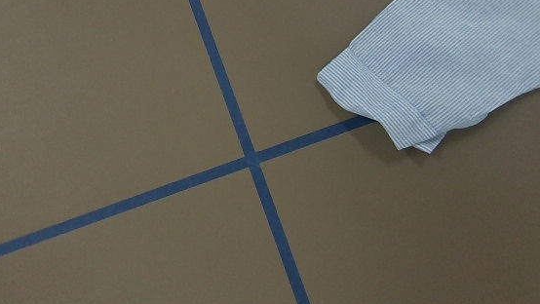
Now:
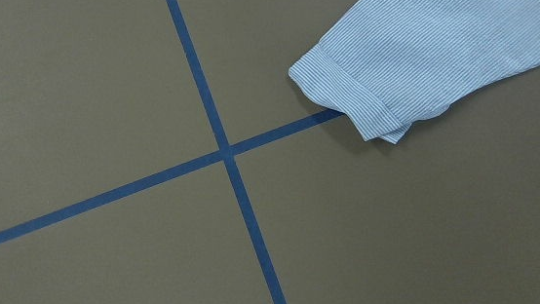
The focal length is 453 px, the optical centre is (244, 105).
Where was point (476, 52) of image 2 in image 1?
[515, 57]
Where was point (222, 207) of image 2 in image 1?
[248, 216]
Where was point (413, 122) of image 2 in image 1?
[449, 131]
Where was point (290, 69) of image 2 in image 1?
[320, 74]
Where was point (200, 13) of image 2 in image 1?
[225, 13]
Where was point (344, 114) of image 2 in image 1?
[376, 121]
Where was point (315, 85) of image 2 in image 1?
[345, 90]
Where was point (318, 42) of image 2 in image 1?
[348, 45]
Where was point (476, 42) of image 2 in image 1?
[515, 47]
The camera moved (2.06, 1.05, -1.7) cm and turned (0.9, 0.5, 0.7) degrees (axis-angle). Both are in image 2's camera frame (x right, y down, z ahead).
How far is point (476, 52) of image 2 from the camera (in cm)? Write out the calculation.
Match in image 1: (515, 57)
Lens distortion: small
Corrected for the turn = (515, 57) rotated by (-0.9, -0.5, -0.7) degrees = (509, 61)
Shift in x = 509 - 476 = 33 px
Pixels from centre = 509 - 244 = 265 px
Depth = (focal length * move right - pixels from centre * move ahead) / shift = (453 * 2.06 - 265 * (-1.7)) / 33 = (933.18 - (-450.5)) / 33 = 1383.68 / 33 = 41.9 cm
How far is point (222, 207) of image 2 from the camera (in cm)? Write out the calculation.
Match in image 1: (248, 216)
Lens distortion: small
Corrected for the turn = (248, 216) rotated by (-0.9, -0.5, -0.7) degrees = (245, 224)
Shift in x = 245 - 222 = 23 px
Pixels from centre = 245 - 244 = 1 px
Depth = (focal length * move right - pixels from centre * move ahead) / shift = (453 * 2.06 - 1 * (-1.7)) / 23 = (933.18 - (-1.7)) / 23 = 934.88 / 23 = 40.6 cm
